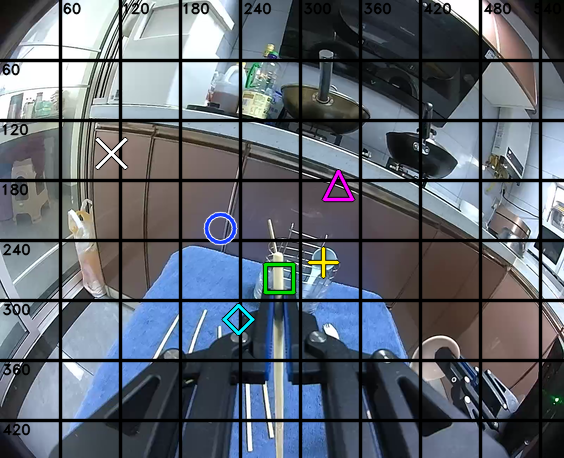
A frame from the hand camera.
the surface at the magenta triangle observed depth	47.9 centimeters.
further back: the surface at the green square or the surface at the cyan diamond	The surface at the cyan diamond.
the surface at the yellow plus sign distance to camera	43.8 centimeters.
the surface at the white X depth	46.4 centimeters.
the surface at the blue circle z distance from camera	55.0 centimeters.
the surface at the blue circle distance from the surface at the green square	45.6 centimeters.
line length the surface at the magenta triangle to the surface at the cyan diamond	36.4 centimeters.
